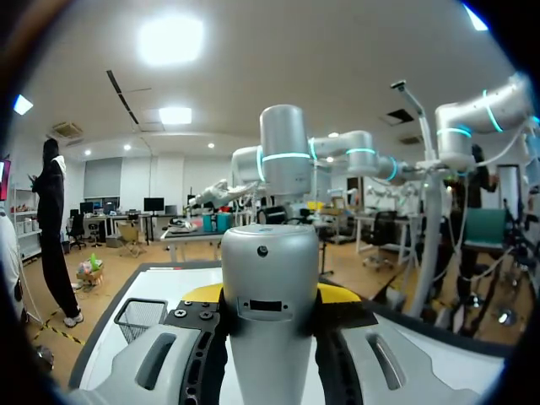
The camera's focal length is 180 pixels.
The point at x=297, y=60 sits 1.51 metres from the camera.
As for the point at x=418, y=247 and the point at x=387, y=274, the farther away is the point at x=418, y=247.
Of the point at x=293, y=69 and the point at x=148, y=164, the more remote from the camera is the point at x=148, y=164.
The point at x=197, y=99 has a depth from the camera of 2.28 metres.
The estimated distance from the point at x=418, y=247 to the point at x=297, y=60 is 3.55 metres.
